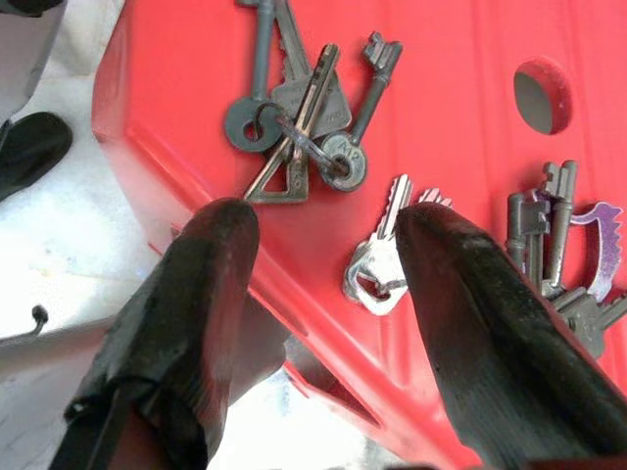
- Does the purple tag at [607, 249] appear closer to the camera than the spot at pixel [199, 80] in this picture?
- Nope
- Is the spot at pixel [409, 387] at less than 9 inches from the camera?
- Yep
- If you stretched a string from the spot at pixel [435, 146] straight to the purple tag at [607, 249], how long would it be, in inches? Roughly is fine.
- 3 inches
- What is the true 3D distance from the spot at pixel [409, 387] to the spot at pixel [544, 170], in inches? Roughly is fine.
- 4 inches
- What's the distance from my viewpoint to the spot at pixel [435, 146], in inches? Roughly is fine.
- 6 inches
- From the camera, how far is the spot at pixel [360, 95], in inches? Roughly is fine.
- 5 inches
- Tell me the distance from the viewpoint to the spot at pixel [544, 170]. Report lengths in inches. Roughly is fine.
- 6 inches
